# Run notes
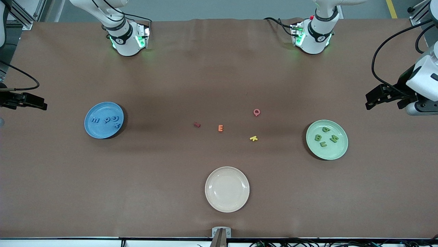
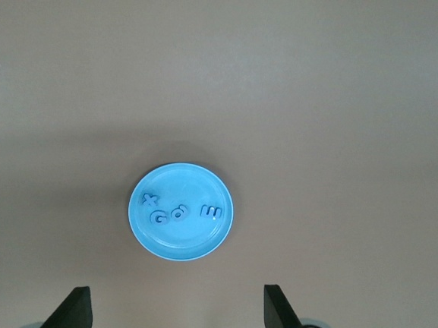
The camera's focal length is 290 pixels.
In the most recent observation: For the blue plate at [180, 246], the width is 8 inches.
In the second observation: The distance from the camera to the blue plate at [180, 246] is 23 inches.
